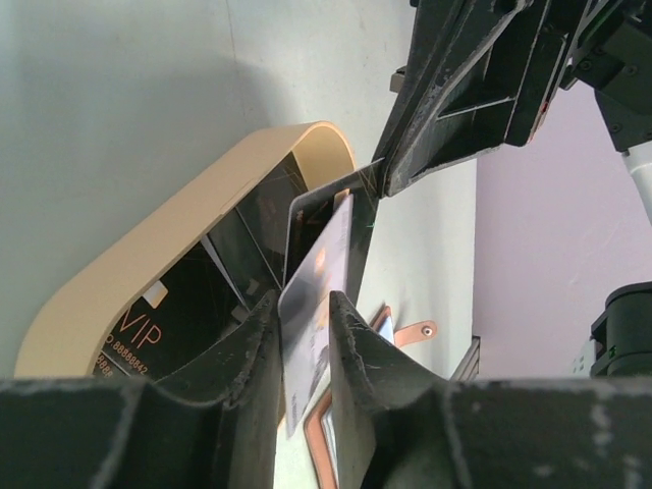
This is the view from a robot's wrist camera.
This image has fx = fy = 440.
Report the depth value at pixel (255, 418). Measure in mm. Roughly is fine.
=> 75 mm
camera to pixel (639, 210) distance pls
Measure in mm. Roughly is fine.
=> 743 mm
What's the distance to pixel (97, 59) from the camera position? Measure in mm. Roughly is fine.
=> 154 mm
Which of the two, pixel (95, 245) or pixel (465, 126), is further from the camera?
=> Pixel (465, 126)
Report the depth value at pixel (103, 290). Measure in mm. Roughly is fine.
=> 130 mm
